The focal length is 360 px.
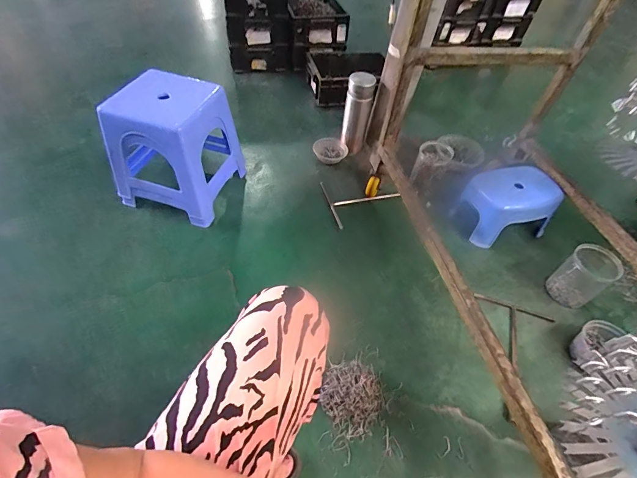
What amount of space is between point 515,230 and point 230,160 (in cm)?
86.7

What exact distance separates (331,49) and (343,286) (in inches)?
48.81

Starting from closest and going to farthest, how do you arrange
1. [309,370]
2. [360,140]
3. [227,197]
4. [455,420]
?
[309,370], [455,420], [227,197], [360,140]

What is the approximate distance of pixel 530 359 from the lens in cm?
80.8

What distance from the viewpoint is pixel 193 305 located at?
861mm

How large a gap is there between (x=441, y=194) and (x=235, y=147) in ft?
2.044

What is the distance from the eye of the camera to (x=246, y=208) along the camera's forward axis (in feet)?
3.371

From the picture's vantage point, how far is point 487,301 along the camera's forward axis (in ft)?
2.915

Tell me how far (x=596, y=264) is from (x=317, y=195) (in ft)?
2.398

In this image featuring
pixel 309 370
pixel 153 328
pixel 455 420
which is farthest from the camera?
pixel 153 328

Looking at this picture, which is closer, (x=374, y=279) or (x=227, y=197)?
(x=374, y=279)

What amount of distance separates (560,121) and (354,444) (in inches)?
62.27

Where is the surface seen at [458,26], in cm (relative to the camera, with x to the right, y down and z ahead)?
(66.1, -100.6, 168.8)

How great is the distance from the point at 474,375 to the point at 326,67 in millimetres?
1443

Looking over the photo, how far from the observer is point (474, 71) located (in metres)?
1.824

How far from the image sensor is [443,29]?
168.2cm

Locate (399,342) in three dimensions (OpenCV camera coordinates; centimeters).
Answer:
(18.6, 23.8, 81.8)

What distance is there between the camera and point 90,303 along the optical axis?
2.676ft

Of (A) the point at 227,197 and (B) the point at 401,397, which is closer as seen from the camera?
(B) the point at 401,397

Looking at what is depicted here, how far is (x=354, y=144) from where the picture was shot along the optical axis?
1265mm

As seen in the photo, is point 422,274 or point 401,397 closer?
point 401,397

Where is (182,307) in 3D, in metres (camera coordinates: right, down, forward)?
(-0.326, 0.163, 0.854)

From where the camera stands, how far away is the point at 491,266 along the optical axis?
3.274 feet
